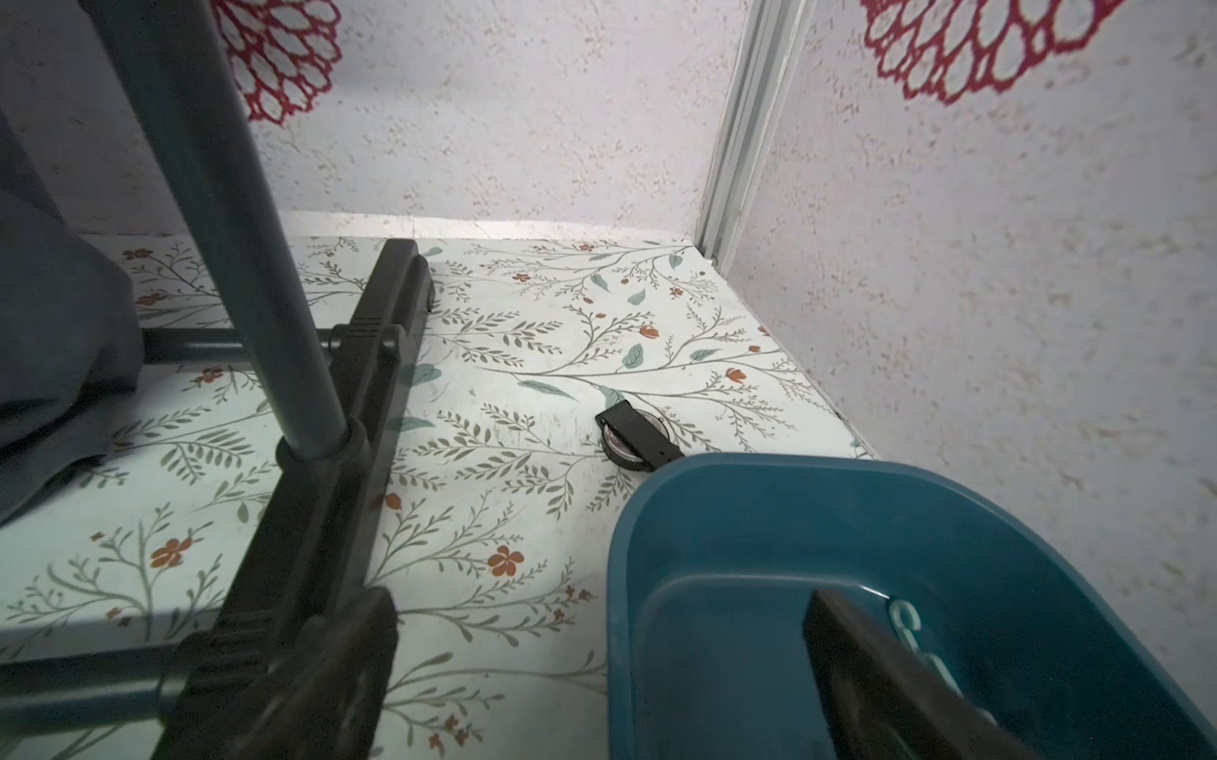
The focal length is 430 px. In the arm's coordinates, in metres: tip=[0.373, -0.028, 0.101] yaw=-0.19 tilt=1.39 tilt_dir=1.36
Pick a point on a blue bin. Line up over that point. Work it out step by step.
Blue bin: pixel (741, 531)
Going straight down, the gripper lands at: (597, 661)
Error right in the picture ≈ 0.065 m
Error up in the picture ≈ 0.064 m
Picture right, in the arm's axes = (cos(yaw), sin(yaw)) = (cos(-0.19), sin(-0.19)) = (0.982, -0.189)
Picture up, in the arm's axes = (-sin(yaw), cos(yaw)) = (0.189, 0.982)
Move = error right × picture right + error up × picture up = 0.065 × (0.982, -0.189) + 0.064 × (0.189, 0.982) = (0.076, 0.051) m
Target = tip + move = (0.373, -0.028) + (0.076, 0.051) = (0.449, 0.023) m
Distance to move = √(0.076² + 0.051²) = 0.092 m
Lined up before moving (within 0.02 m)? 0.092 ≥ 0.02, so no
